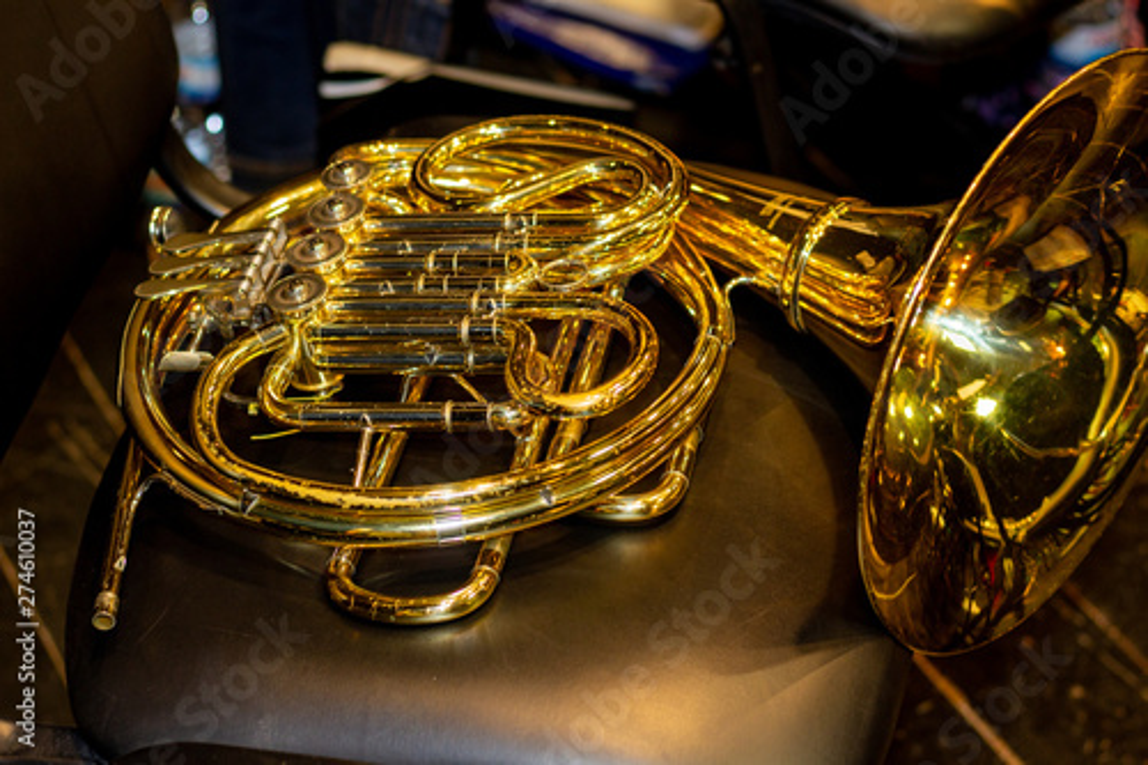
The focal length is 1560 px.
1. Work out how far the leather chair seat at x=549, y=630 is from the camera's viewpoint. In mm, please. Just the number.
812
